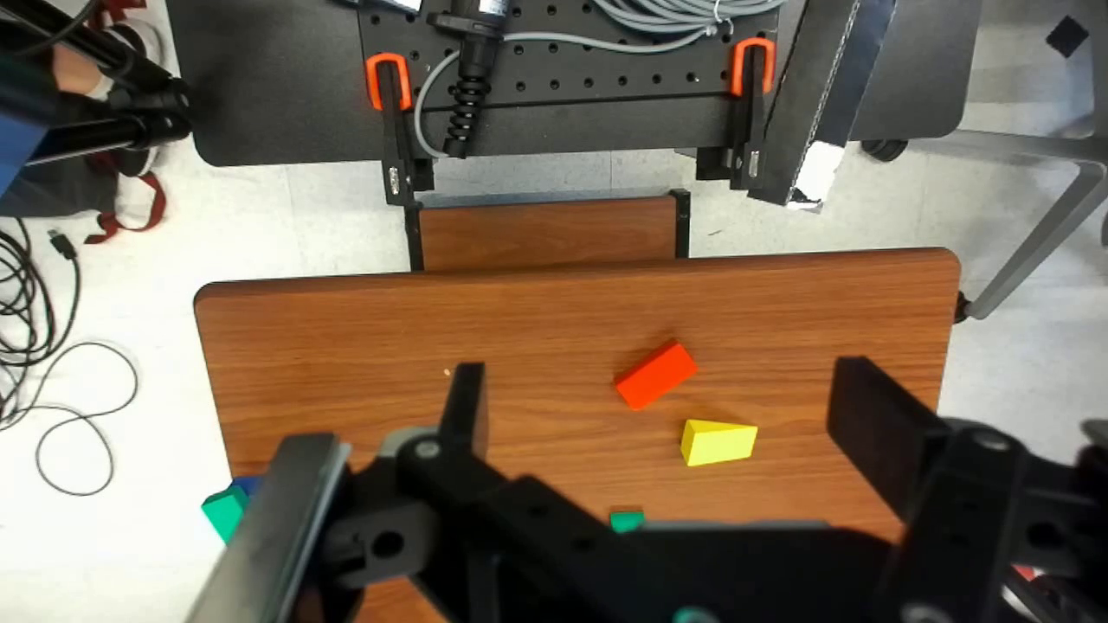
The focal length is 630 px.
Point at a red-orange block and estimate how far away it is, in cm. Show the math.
Position in the image: (644, 383)
Edge pixels: (623, 397), (687, 353)
Size in pixels = √((687 - 623)² + (397 - 353)²) = 78 px
Real size ≈ 6.2 cm
Distance from the camera = focal length × real size / size in pixels = 630 × 6.2 / 78 = 50.1 cm
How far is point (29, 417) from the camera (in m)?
1.394
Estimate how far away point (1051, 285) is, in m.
1.335
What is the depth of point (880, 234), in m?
1.296
